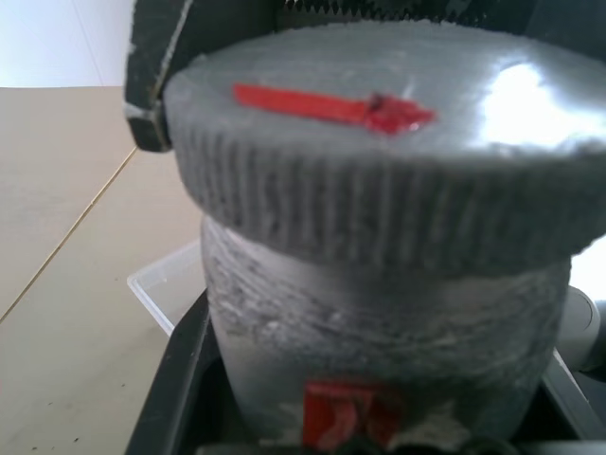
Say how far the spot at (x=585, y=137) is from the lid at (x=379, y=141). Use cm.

Approximately 2.4cm

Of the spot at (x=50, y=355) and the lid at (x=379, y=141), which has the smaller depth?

The lid at (x=379, y=141)

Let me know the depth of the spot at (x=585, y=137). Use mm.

Approximately 43mm

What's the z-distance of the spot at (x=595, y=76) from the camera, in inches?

Approximately 2.3in

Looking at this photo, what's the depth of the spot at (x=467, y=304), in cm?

Approximately 5.4cm

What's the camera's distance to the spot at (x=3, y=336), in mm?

Approximately 267mm

